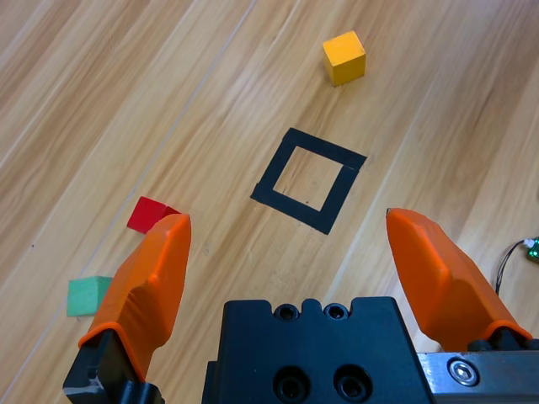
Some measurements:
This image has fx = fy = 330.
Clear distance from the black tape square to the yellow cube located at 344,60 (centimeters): 6.8 cm
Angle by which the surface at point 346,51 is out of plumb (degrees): 90 degrees
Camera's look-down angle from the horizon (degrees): 68 degrees
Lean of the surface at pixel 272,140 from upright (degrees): 90 degrees
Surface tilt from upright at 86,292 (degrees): 88 degrees
